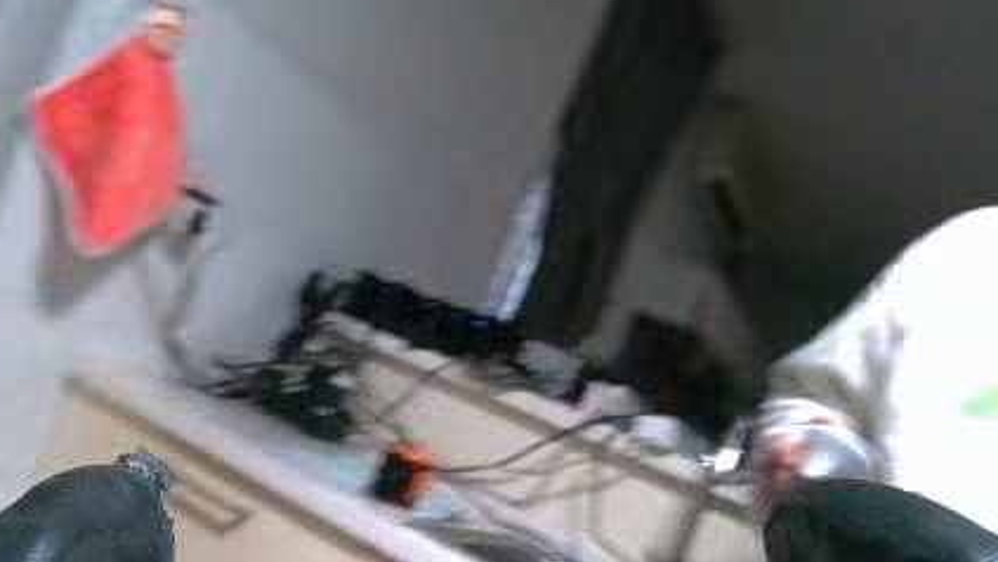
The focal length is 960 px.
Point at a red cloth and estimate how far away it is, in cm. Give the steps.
Pixel: (109, 133)
Edges: (92, 63), (144, 230)
Apparent span = sqrt((144 - 92)^2 + (230 - 63)^2) = 175 px
True span: about 20.1 cm
Distance = focal length * true span / apparent span = 960 * 20.1 / 175 = 110.3 cm
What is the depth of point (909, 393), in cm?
91.2
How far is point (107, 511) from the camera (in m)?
0.084
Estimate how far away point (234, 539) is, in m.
1.185
